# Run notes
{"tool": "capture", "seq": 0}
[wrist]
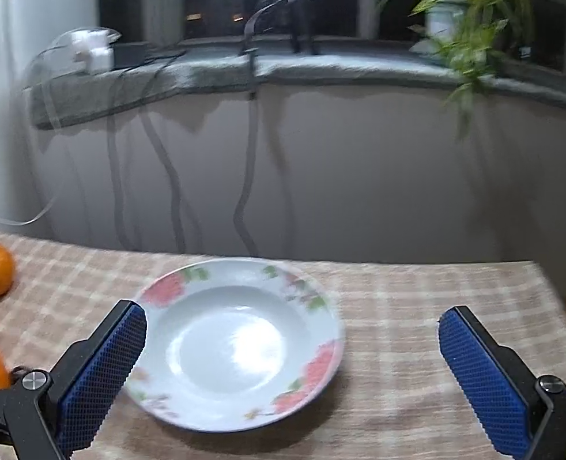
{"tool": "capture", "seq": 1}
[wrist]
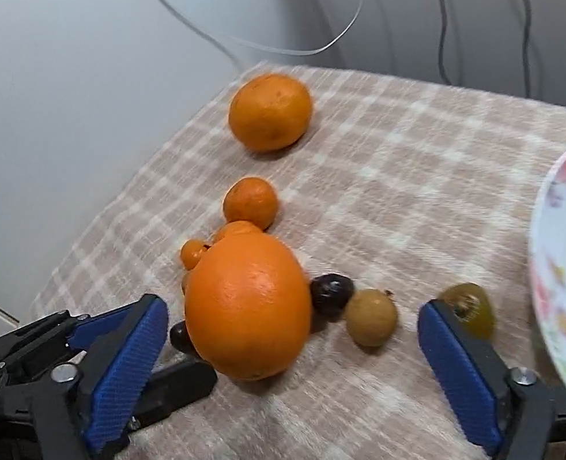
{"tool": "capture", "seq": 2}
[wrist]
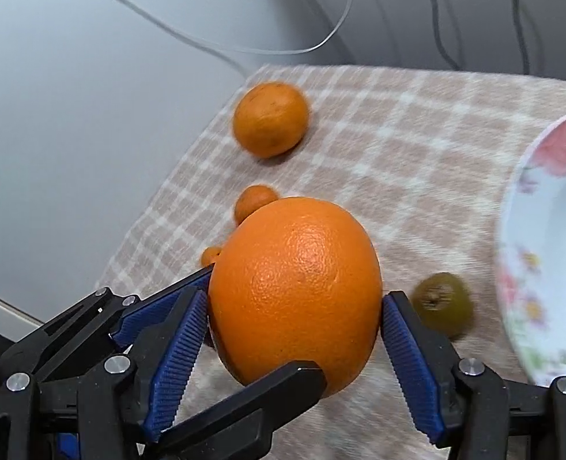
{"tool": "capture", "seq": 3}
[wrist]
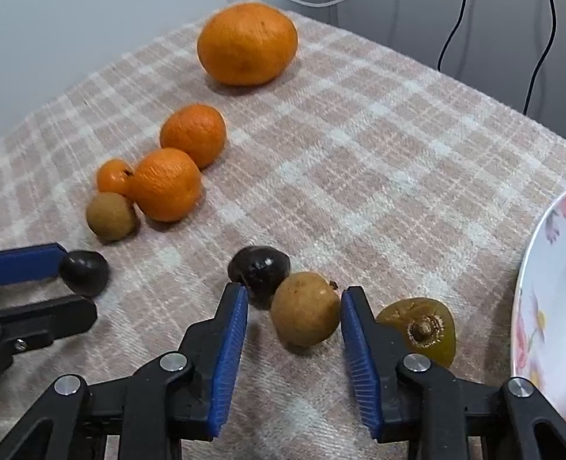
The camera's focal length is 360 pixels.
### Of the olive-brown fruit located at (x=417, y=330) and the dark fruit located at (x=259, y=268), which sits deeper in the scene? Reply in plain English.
That would be the dark fruit.

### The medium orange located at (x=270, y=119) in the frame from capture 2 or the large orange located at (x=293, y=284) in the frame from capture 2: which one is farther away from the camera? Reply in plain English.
The medium orange sits farther back.

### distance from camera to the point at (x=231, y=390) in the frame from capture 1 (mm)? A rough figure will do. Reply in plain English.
Estimated at 186 mm.

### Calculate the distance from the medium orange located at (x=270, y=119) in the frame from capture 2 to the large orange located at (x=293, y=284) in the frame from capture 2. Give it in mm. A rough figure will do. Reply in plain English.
Close to 215 mm.

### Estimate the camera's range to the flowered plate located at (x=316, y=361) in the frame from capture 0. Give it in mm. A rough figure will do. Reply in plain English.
I'd estimate 252 mm.

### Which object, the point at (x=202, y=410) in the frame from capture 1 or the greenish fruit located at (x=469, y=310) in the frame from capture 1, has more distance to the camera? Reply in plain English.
That's the point at (x=202, y=410) in the frame from capture 1.

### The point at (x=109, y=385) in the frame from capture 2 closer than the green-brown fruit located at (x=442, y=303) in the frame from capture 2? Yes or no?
Yes.

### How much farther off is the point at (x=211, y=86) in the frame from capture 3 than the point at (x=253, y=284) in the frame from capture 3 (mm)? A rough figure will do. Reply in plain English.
About 115 mm further away.

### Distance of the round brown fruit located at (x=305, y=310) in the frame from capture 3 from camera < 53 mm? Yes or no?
No.

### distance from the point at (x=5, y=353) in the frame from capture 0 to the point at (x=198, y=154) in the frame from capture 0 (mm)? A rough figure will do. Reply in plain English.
approx 391 mm

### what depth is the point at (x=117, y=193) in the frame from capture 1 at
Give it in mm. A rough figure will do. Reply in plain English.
The camera is 386 mm from the point at (x=117, y=193) in the frame from capture 1.

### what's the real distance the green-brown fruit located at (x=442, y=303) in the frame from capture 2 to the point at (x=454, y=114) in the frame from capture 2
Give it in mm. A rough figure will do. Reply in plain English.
Just about 156 mm.

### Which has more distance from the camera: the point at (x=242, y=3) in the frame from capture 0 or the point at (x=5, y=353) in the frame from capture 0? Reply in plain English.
My answer is the point at (x=242, y=3) in the frame from capture 0.

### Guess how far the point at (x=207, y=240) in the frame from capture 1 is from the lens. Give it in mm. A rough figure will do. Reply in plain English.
269 mm from the camera.

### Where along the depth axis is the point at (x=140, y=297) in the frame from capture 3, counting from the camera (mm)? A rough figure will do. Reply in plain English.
It's about 158 mm away.

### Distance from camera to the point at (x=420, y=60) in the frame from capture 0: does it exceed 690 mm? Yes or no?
No.

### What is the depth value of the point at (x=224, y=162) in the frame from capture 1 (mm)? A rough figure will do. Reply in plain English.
About 327 mm.

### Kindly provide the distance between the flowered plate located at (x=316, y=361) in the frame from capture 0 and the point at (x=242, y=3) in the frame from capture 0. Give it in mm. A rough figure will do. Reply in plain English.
Somewhere around 1225 mm.

